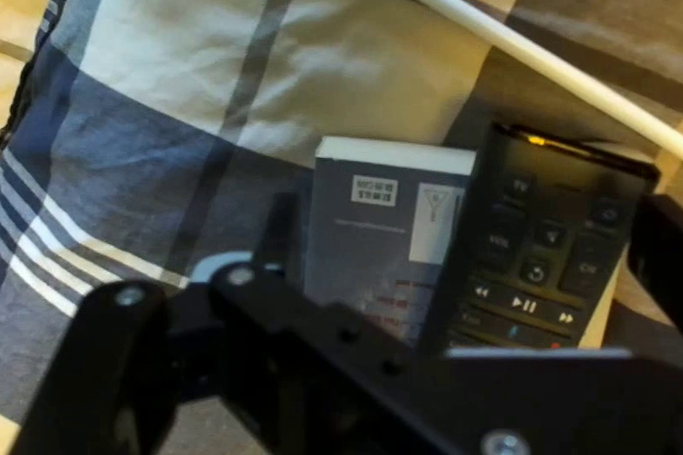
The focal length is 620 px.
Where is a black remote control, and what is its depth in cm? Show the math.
Pixel: (557, 191)
Endpoints: (456, 231), (610, 280)
Apparent size = √((610 - 456)² + (280 - 231)²) = 162 px
True size ≈ 4.8 cm
Distance = focal length · true size / apparent size = 620 · 4.8 / 162 = 18.4 cm
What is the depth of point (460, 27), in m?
0.216
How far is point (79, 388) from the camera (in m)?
0.087
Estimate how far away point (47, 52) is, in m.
0.287
